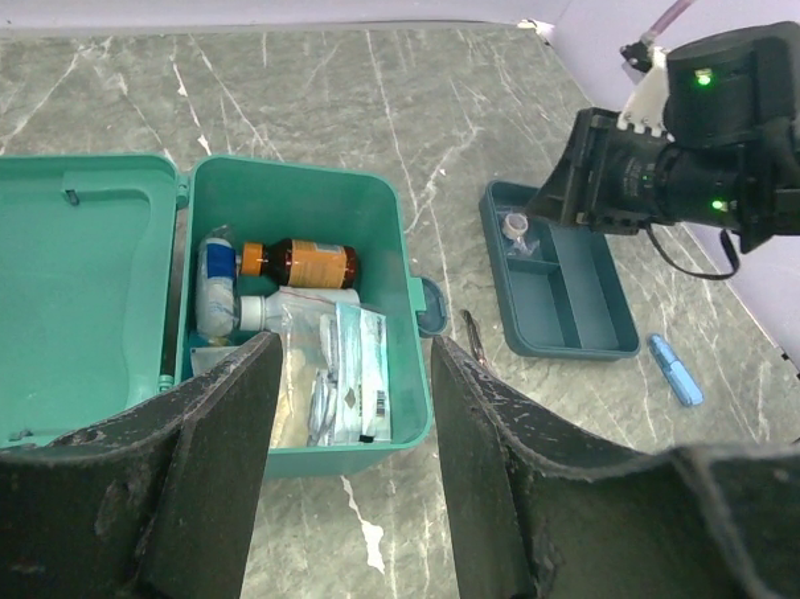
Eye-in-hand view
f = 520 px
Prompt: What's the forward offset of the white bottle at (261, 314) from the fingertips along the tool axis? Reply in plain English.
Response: Along the gripper's pointing direction, the white bottle at (261, 314) lies ahead of the fingertips by 17.2 cm.

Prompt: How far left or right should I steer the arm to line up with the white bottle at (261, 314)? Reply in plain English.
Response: Laterally, the white bottle at (261, 314) lies away from the gripper tips by 9.7 cm left.

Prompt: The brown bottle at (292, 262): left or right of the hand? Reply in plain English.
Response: Relative to the gripper, the brown bottle at (292, 262) is on the left.

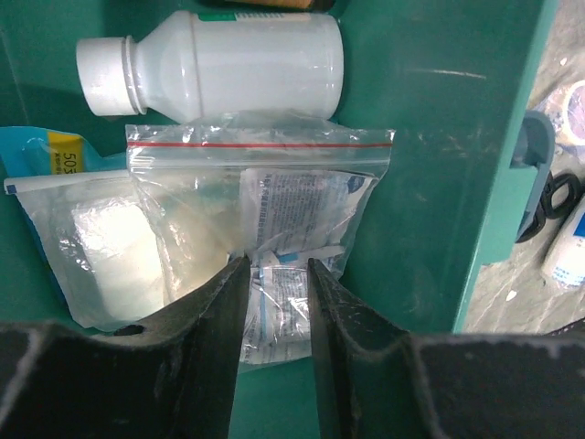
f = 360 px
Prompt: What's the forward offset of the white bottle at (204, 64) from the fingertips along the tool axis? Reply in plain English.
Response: Along the gripper's pointing direction, the white bottle at (204, 64) lies ahead of the fingertips by 4.5 cm.

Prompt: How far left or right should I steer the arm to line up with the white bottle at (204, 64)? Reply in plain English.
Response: Laterally, the white bottle at (204, 64) lies away from the gripper tips by 3.4 cm left.

